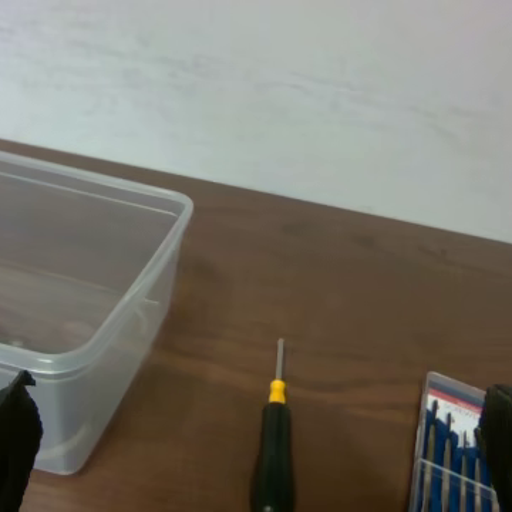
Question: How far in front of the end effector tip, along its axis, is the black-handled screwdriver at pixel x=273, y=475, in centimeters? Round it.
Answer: 11 cm

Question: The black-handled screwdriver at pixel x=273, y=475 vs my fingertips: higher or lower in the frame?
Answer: Lower

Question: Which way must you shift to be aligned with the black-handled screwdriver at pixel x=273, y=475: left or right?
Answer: Right

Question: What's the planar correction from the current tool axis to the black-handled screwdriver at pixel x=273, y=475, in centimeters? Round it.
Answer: 1 cm to the right / 15 cm down

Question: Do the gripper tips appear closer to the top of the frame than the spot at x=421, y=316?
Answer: No

